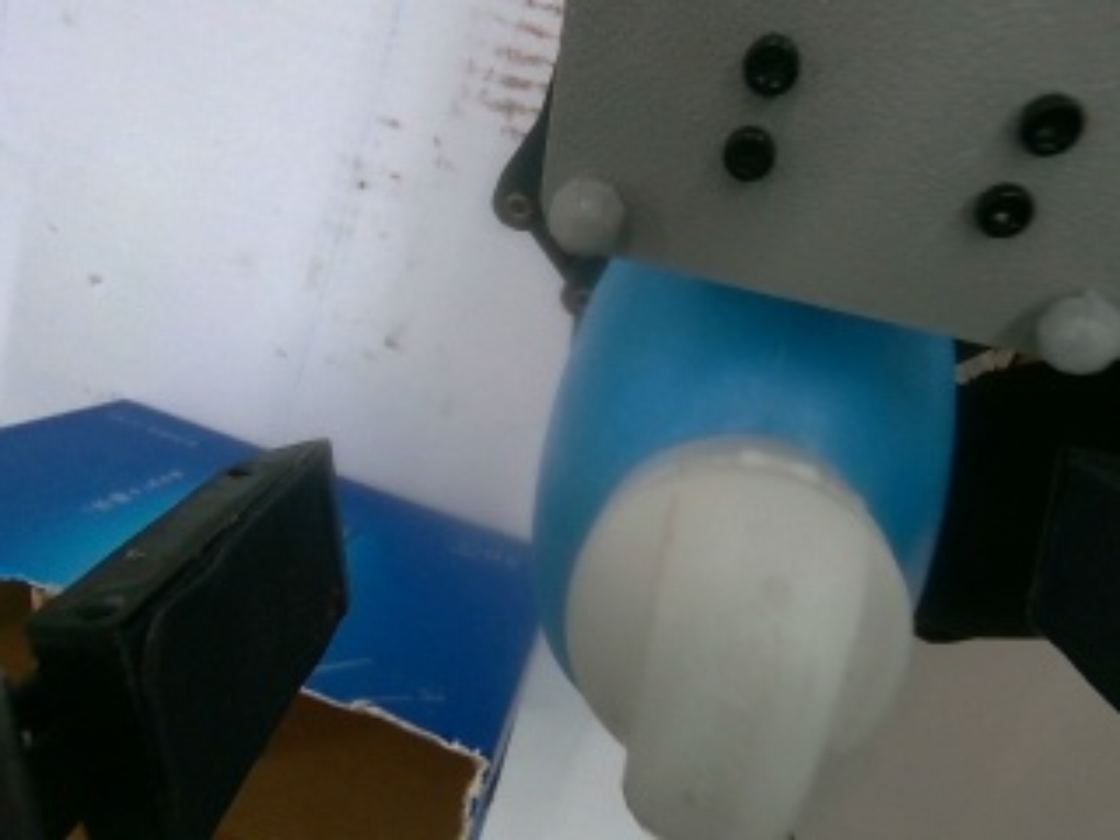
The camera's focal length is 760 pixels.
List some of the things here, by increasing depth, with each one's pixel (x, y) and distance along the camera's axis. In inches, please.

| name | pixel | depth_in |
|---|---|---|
| black object | [1048, 127] | 2.4 |
| black object | [771, 68] | 2.5 |
| black object | [1006, 208] | 2.6 |
| black object | [750, 152] | 2.7 |

